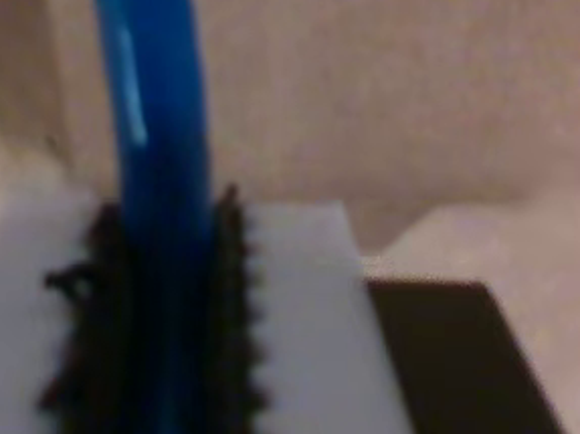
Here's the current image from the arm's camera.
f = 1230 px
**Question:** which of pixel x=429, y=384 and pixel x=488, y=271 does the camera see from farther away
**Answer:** pixel x=488, y=271

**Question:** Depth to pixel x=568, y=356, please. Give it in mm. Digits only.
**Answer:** 117

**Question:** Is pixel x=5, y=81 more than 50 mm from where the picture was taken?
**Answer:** yes

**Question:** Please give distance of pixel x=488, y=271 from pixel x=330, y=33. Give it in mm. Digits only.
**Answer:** 27

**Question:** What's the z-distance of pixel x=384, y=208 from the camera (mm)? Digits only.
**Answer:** 111

